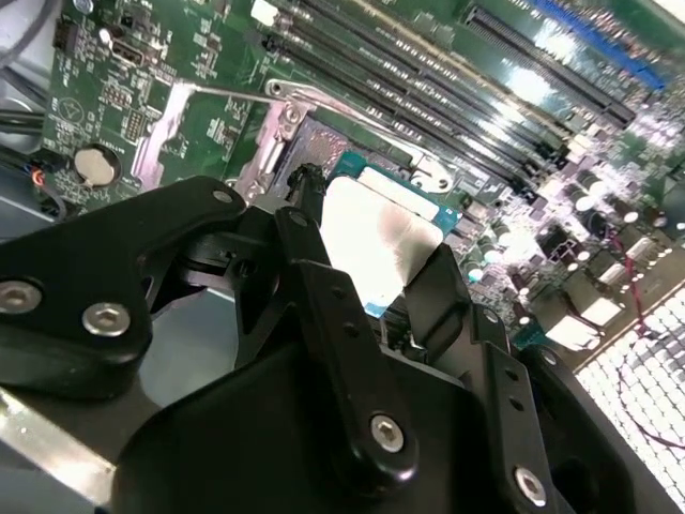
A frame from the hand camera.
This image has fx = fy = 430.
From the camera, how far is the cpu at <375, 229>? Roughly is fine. approx. 145 mm
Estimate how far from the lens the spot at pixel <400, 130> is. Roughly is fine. approx. 203 mm
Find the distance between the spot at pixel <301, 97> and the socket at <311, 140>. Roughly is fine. approx. 20 mm
